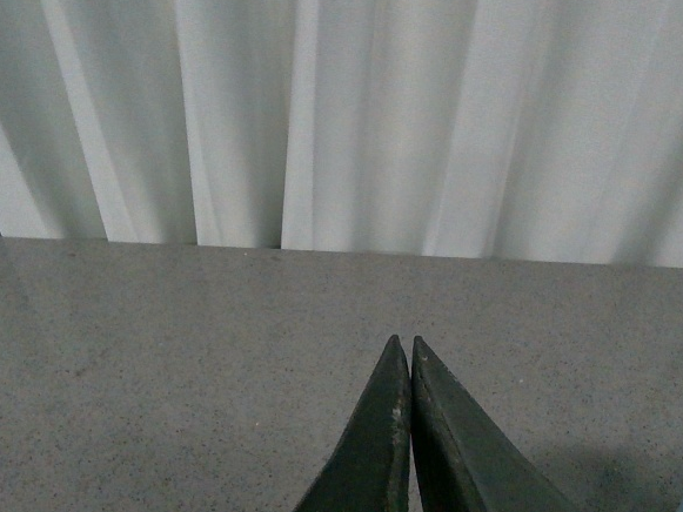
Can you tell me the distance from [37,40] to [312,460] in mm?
583

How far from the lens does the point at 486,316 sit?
567 millimetres

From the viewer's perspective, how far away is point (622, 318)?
0.565 metres

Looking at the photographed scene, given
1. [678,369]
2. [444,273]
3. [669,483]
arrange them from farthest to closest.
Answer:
[444,273]
[678,369]
[669,483]

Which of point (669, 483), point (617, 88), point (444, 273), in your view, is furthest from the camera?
point (444, 273)

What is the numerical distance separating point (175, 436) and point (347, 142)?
1.282ft

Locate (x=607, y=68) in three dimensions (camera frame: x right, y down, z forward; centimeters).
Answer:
(30.0, -21.2, 51.7)

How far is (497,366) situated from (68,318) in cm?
49.1

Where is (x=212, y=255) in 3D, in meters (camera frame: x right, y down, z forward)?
(-0.188, -0.001, 0.689)

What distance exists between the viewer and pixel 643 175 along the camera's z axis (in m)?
0.596

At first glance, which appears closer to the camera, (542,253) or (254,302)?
(254,302)

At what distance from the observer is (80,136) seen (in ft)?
2.004

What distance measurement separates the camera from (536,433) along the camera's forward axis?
1.363 feet

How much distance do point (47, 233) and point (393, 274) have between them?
52.4 centimetres

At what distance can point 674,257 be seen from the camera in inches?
26.09

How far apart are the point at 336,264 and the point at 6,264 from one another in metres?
0.460

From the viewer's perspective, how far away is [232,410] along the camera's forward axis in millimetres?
436

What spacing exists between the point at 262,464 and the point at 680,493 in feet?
1.107

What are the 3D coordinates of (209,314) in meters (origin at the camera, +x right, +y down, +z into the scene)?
(-0.157, 0.070, 0.567)

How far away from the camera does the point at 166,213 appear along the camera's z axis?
2.335ft

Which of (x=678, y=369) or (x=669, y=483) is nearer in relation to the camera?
(x=669, y=483)

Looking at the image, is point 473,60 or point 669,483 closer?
point 669,483

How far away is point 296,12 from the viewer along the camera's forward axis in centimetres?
51.3
